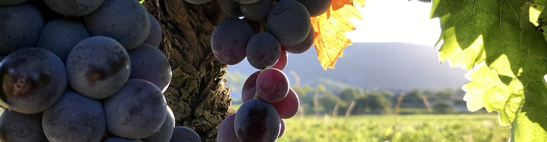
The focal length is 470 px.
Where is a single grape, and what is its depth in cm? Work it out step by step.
Location: (98, 67)
Edge pixels: (68, 81), (127, 53)
Apparent size = sqrt((127 - 68)**2 + (81 - 53)**2) = 65 px
True size ~ 1.6 cm
Distance = focal length * true size / apparent size = 470 * 1.6 / 65 = 11.6 cm
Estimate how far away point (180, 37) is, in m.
0.133
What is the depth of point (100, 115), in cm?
11.7
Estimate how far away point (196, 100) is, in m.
0.135
